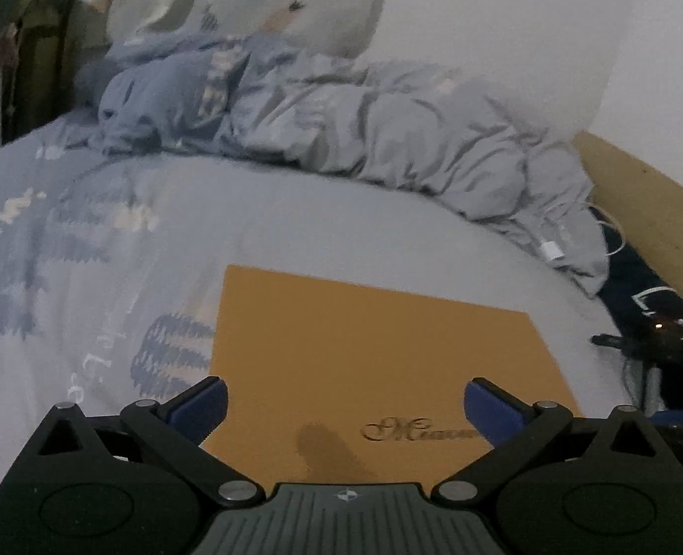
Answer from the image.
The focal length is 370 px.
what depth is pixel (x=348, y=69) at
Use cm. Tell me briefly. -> The distance between the lens and pixel (x=348, y=69) is 109 cm.
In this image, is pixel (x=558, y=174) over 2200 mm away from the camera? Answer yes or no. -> no
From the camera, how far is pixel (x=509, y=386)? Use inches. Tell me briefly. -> The estimated depth of pixel (x=509, y=386) from the camera is 10 in.
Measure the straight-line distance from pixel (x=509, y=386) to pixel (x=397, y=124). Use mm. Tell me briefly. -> In the real scene, pixel (x=509, y=386) and pixel (x=397, y=124) are separated by 798 mm, point to point.
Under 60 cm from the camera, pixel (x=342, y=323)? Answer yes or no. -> yes
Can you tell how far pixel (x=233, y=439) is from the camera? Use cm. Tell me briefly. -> The camera sees pixel (x=233, y=439) at a depth of 17 cm.
